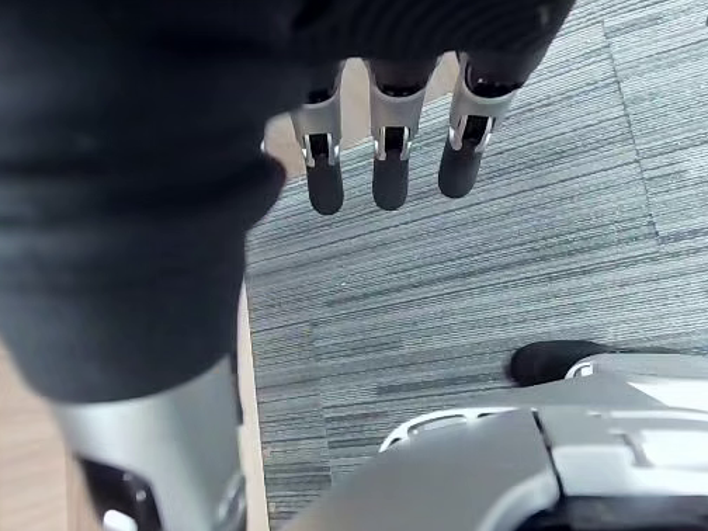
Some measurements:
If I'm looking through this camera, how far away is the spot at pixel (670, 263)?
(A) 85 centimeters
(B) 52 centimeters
B
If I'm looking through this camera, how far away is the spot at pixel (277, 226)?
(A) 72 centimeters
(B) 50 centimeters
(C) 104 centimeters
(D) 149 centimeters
A
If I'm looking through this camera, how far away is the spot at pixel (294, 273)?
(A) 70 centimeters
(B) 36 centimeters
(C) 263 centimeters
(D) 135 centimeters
A
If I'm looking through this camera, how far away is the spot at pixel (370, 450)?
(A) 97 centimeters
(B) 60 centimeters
B
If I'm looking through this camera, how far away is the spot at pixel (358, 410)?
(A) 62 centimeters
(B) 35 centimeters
A
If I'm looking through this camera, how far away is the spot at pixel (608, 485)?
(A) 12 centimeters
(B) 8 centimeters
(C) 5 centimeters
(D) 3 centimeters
B
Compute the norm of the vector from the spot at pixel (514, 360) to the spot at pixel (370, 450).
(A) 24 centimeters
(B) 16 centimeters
A
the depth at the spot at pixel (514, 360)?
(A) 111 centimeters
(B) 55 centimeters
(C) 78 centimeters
B
